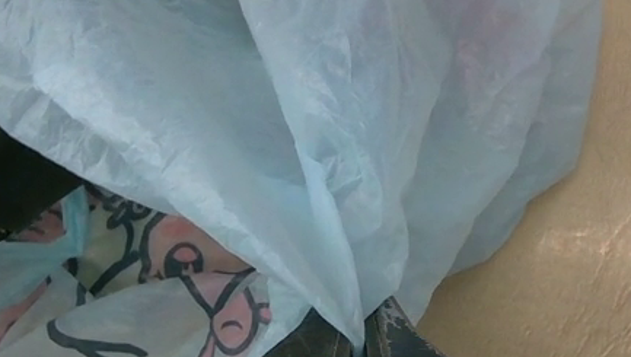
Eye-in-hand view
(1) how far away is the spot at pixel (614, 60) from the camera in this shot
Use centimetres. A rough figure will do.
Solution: 23 cm.
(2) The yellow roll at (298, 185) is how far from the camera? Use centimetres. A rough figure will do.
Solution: Not in view.
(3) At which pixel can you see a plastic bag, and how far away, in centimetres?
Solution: (322, 63), 13 cm
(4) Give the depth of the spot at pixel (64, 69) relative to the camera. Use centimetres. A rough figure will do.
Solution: 13 cm.
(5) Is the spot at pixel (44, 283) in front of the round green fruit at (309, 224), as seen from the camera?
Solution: No round green fruit visible.
